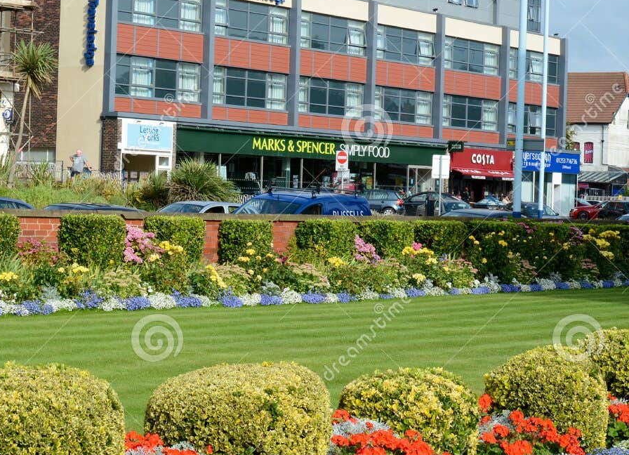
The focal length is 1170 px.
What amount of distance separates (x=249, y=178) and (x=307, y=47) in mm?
8495

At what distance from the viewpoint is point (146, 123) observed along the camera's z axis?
5459cm

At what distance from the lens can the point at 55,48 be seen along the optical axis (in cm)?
5552

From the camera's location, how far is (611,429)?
9903mm

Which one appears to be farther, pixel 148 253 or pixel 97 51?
pixel 97 51

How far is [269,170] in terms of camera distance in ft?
206

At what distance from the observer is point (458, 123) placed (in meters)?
73.7

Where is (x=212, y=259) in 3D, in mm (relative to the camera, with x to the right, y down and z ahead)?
(-1872, 585, 21368)

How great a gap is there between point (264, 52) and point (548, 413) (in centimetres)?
5362

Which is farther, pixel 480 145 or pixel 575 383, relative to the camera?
pixel 480 145

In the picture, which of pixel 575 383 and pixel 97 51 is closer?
pixel 575 383

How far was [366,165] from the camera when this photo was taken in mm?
68406

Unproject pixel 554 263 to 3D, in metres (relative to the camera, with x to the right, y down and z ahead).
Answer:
(5.46, 0.82, 26.84)

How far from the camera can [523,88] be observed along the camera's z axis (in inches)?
1409

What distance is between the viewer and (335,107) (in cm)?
6582

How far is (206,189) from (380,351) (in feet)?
78.7

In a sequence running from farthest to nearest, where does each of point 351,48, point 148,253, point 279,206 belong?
point 351,48 > point 279,206 > point 148,253

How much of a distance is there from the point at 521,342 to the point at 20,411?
1096 cm

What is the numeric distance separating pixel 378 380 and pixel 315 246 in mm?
13674

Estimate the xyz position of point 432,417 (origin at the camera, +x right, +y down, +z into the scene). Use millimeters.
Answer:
(854, 1373, 8475)

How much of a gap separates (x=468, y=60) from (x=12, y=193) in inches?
1744

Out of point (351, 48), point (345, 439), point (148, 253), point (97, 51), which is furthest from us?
point (351, 48)

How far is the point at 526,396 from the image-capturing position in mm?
9404
